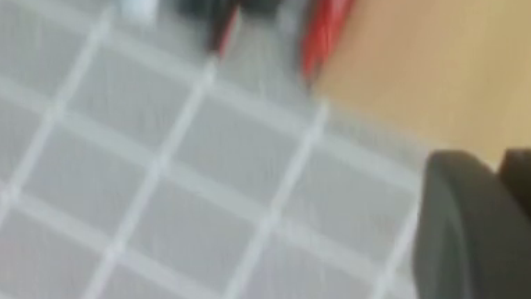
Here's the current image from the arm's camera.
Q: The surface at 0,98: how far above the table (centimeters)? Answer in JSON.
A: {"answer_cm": 0.0}
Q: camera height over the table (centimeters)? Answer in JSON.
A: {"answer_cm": 33.5}
